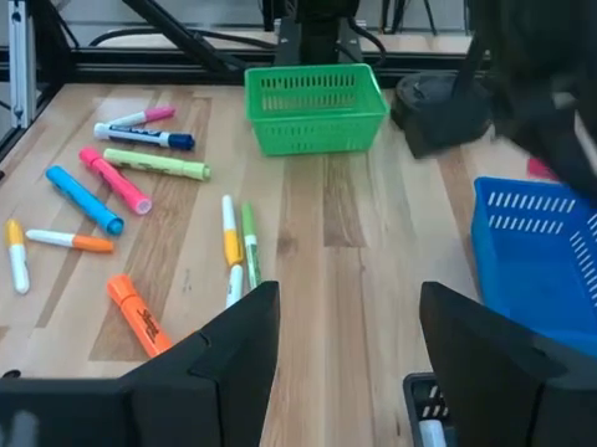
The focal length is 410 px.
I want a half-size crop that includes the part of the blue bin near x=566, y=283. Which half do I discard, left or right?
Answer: left
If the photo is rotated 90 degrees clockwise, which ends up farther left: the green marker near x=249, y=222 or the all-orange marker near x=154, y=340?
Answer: the all-orange marker
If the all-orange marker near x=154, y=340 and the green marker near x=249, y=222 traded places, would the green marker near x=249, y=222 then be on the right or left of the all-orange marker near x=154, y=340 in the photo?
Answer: left
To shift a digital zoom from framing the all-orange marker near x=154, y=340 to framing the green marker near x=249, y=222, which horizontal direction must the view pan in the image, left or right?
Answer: right
